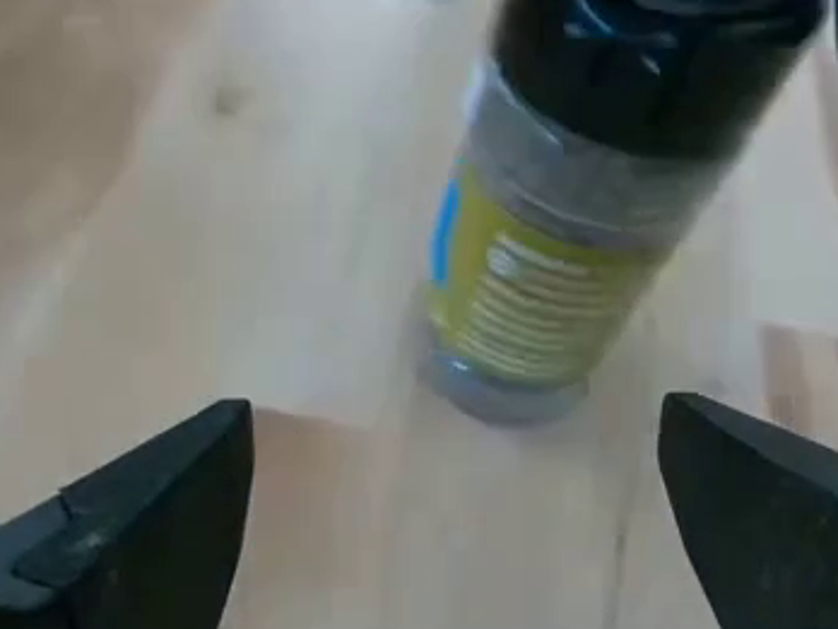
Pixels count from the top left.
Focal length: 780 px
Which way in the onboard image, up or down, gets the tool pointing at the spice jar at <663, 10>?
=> Up
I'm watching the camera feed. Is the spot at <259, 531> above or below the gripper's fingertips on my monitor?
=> Below
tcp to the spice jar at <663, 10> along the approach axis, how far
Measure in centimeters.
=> Approximately 0.8 centimetres
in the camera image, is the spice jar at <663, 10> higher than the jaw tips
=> Yes
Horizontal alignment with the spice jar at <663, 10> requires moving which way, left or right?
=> Right
